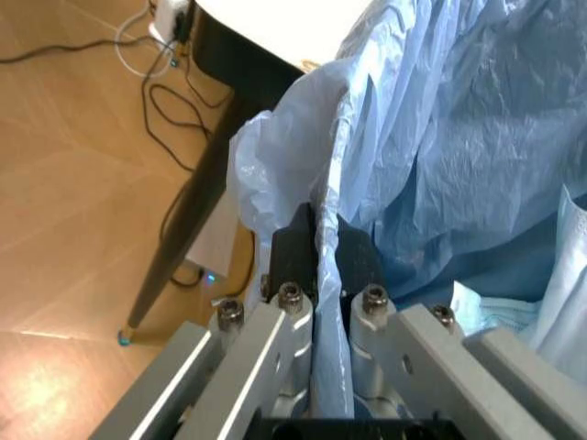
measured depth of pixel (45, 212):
756 mm.
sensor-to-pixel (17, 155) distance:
764 mm.
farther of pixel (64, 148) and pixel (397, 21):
Pixel (64, 148).
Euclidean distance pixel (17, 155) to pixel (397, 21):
996 mm.
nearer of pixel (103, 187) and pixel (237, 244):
Pixel (103, 187).
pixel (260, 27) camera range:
190 mm.
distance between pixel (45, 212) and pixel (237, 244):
524 mm.
